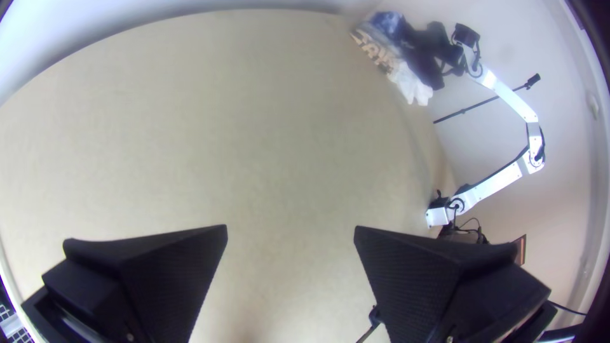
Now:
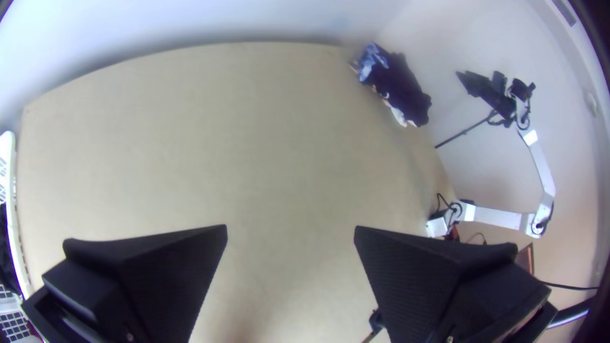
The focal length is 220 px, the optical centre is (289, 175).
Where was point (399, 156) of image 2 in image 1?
[403, 139]
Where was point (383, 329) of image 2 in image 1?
[382, 325]
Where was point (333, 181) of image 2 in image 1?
[334, 171]
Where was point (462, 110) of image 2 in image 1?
[464, 90]
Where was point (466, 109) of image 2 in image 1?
[468, 90]
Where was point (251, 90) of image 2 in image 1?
[241, 66]
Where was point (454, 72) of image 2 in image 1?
hidden
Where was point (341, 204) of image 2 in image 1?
[343, 197]
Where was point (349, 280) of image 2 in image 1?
[348, 277]
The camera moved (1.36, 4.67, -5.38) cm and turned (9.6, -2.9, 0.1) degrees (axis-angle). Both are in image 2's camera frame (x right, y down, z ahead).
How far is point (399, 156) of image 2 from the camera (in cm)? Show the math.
Same point in image 1: (403, 139)
Lens distortion: too large to triangulate
Depth by eye ≈ 58.4 cm
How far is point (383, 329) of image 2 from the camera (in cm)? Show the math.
Same point in image 1: (382, 325)
Lens distortion: too large to triangulate
Depth by eye ≈ 37.0 cm
